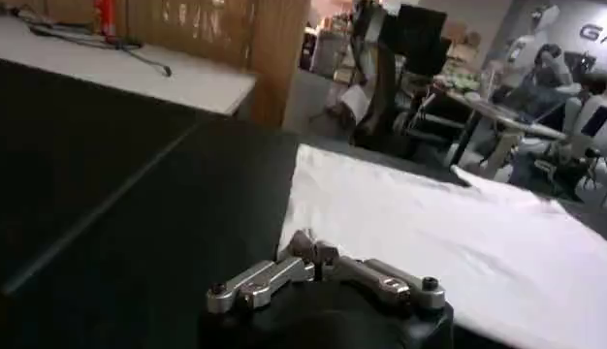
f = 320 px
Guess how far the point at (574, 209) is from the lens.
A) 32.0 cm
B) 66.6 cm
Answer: B
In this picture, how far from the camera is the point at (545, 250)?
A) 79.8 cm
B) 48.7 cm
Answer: B
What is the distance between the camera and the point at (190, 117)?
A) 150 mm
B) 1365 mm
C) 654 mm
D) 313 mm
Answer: C
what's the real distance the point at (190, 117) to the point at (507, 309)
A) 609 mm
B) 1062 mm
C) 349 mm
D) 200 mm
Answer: A
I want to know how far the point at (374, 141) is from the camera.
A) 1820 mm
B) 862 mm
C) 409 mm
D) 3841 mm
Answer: A
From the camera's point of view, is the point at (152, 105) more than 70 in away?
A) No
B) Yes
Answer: A
